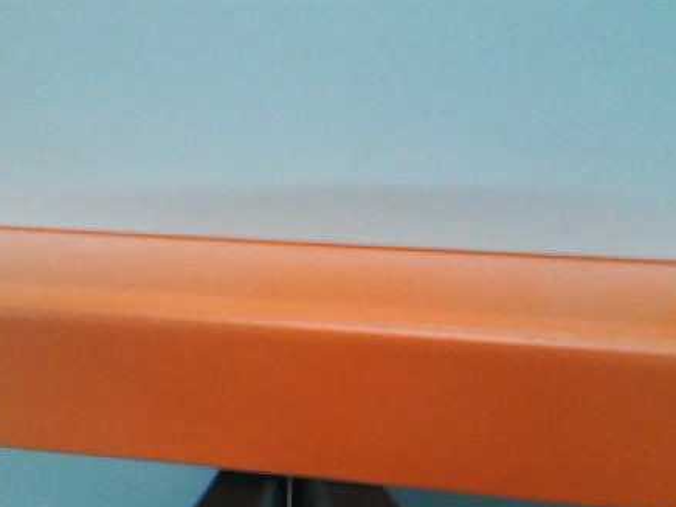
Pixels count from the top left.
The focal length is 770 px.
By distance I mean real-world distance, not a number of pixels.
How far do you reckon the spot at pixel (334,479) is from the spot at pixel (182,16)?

Close to 60 mm.

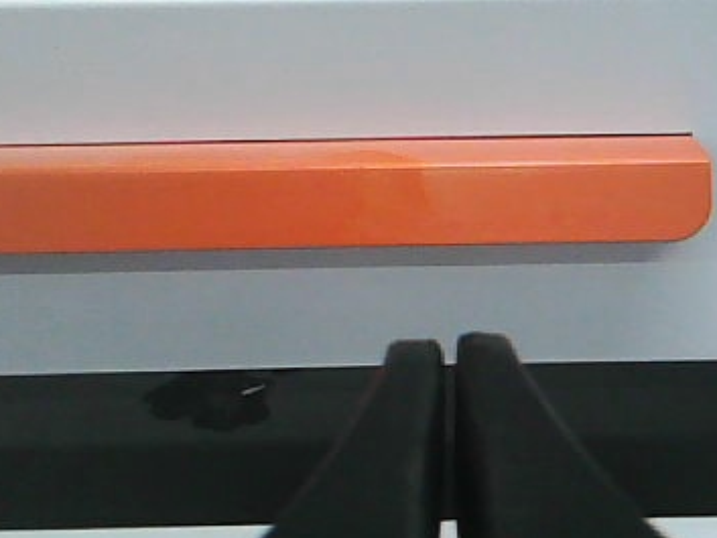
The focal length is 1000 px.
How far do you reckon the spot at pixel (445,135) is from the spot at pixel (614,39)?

Close to 49 mm.

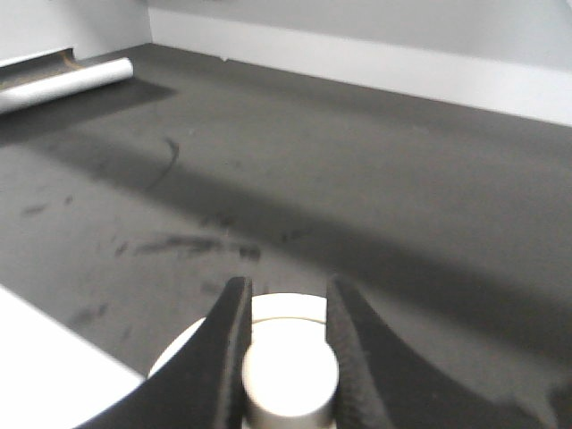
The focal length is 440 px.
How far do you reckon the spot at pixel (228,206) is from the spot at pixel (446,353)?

Close to 280 mm.

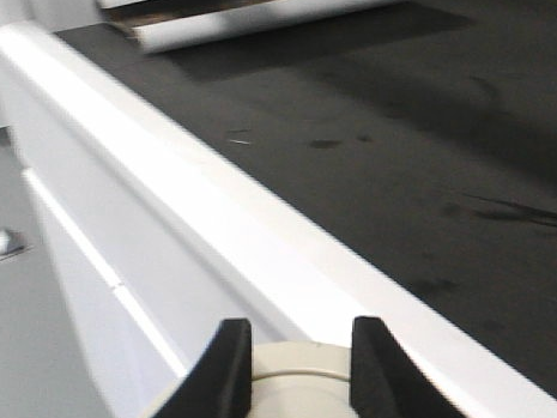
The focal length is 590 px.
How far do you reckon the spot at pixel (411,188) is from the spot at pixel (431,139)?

Close to 88 mm.

